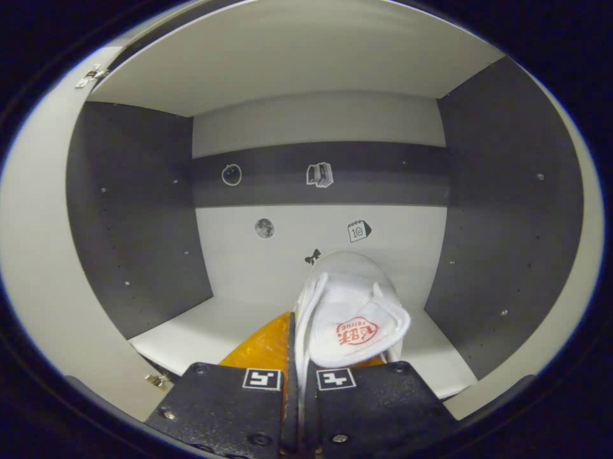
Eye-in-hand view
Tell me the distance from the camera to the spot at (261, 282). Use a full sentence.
The distance between the lens and the spot at (261, 282) is 0.414 metres.
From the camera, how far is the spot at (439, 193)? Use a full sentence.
Seen from the camera, the spot at (439, 193) lies at a depth of 0.306 metres.
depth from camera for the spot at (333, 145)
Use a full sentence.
In camera coordinates, the spot at (333, 145) has a depth of 0.323 metres.
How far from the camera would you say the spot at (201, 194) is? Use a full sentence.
The spot at (201, 194) sits 0.375 metres from the camera.
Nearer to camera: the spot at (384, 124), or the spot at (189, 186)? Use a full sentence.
Looking at the spot at (384, 124) and the spot at (189, 186), the camera sits closer to the spot at (384, 124).
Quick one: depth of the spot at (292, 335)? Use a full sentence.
The depth at the spot at (292, 335) is 0.107 metres.
